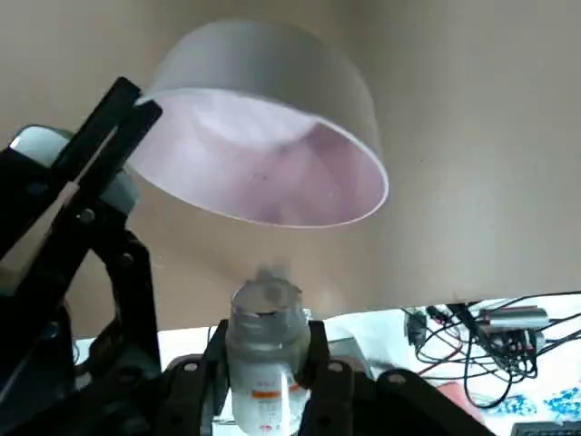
The distance from the camera to the vitamin box at pixel <268, 395> is 121mm.
A string stretched from the vitamin box at pixel <268, 395> to the pink bowl at pixel <263, 64> would measure 123mm.
The spot at <257, 175> is at a depth of 265mm.
From the camera's viewpoint, the farther of the spot at <227, 290> and the pink bowl at pixel <263, 64> is the spot at <227, 290>.
